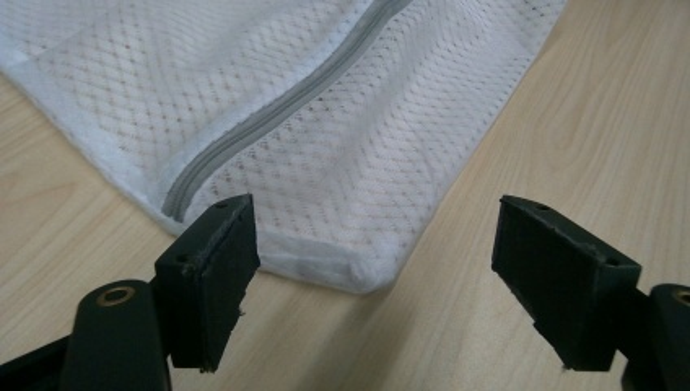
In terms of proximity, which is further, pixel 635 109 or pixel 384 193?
pixel 635 109

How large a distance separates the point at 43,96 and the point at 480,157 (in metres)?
0.204

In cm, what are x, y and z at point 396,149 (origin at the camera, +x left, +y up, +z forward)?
(-2.4, 2.2, 16.4)

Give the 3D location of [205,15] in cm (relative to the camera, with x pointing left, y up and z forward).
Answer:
(7.6, 9.9, 19.3)

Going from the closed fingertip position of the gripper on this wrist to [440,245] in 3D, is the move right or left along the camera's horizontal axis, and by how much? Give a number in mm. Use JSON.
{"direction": "right", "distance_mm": 30}

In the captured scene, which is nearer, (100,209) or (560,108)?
(100,209)

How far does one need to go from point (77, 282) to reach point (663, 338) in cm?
16.3

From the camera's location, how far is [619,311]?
0.219 ft

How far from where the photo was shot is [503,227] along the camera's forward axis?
9.5 cm

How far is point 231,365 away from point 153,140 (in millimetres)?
101

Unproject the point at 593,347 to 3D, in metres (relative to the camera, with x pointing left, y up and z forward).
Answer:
(-0.049, -0.030, 0.069)

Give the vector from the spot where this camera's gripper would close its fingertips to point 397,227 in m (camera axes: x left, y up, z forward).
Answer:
(-0.012, -0.006, 0.034)

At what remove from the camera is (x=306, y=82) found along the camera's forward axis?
0.174 m

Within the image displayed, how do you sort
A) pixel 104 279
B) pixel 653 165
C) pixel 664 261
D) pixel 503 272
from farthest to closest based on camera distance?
1. pixel 653 165
2. pixel 664 261
3. pixel 104 279
4. pixel 503 272

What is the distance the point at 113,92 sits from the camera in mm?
161

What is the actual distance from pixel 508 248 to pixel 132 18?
205 millimetres

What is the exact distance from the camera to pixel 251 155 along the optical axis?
0.497 ft

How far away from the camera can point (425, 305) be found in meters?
0.135

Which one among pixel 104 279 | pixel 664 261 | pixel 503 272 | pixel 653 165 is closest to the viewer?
pixel 503 272

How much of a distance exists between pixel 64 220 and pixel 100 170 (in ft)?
0.079

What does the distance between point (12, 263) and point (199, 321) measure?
0.365 feet

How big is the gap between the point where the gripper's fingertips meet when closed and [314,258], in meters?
0.035

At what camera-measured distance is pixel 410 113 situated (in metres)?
0.175

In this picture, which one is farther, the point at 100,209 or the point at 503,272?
the point at 100,209

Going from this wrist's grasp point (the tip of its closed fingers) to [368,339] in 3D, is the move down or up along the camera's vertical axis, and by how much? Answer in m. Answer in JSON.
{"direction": "down", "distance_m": 0.044}

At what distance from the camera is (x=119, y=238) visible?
0.443 ft

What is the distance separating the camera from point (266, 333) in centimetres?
12.5
